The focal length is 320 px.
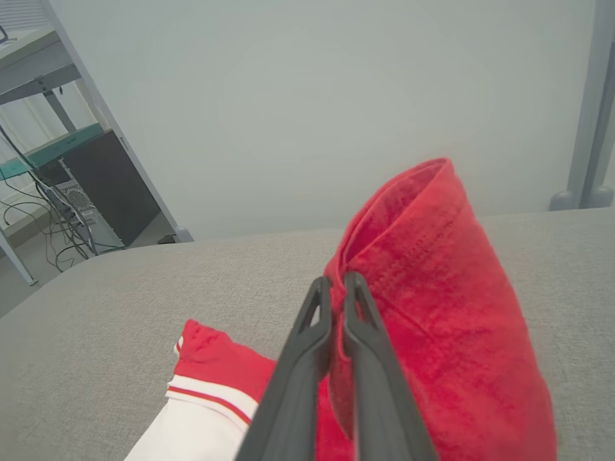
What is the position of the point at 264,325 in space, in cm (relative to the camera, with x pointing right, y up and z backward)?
(-4.1, -9.1, -29.8)

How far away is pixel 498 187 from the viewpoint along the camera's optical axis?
24.53 inches

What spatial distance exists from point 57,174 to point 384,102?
1423 millimetres

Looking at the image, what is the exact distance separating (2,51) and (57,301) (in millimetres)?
731

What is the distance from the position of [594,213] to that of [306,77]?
0.515 meters

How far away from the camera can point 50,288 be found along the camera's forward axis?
543 millimetres

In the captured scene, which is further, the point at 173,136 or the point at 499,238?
the point at 173,136

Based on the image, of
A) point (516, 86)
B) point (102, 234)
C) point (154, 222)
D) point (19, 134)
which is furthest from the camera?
point (19, 134)

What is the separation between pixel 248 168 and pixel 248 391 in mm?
619

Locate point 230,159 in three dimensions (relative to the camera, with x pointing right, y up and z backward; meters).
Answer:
(-0.180, 0.166, -0.772)

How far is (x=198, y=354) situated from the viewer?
250 millimetres

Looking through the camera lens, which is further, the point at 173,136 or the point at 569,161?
the point at 173,136

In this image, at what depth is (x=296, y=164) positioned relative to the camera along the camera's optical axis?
0.729 metres

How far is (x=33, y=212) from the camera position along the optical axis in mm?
2056

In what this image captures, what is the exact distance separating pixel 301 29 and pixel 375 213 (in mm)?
580

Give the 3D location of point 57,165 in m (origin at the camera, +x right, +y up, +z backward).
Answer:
(-1.019, 0.263, -1.369)

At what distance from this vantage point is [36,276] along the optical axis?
156.4 centimetres

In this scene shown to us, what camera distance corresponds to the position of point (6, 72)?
887mm

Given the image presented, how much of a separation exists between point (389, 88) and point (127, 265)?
545 mm

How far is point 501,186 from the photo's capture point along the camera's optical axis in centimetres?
61.8

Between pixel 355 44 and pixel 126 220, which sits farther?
pixel 126 220

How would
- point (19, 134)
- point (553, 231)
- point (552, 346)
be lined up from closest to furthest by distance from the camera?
point (552, 346) → point (553, 231) → point (19, 134)

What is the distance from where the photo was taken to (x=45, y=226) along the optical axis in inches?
83.31
